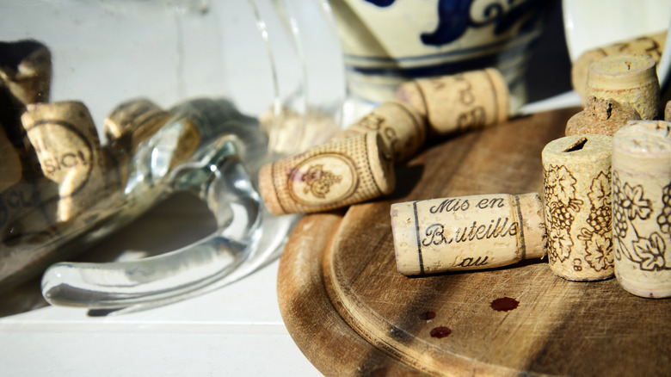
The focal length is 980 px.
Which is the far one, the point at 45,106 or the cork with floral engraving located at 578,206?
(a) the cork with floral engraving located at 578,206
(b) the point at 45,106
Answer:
b
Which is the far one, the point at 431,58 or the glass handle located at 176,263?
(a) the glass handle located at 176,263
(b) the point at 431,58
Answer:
b
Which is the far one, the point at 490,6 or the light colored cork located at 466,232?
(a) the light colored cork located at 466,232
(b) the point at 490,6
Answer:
b
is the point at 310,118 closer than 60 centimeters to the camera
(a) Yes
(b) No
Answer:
a
